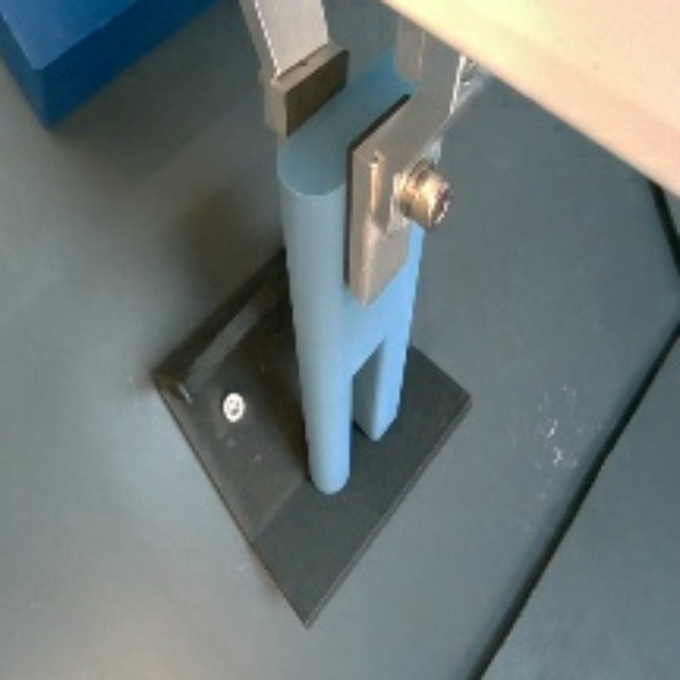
straight-line distance the point at (x=316, y=130) to the point at (x=476, y=212) (centimetres) = 21
straight-line distance the point at (x=262, y=451) to the point at (x=492, y=574) (centimetres) = 17
straight-line distance the point at (x=347, y=306) to the point at (x=426, y=458) (centimetres) = 11
the point at (x=351, y=524) camera range (centimetres) = 23
farther from camera (the point at (x=492, y=574) vs the point at (x=347, y=306)) = point at (x=492, y=574)
the point at (x=316, y=130) range from camera (centimetres) = 13
front-most of the point at (x=476, y=212), the point at (x=426, y=458) = point at (x=426, y=458)
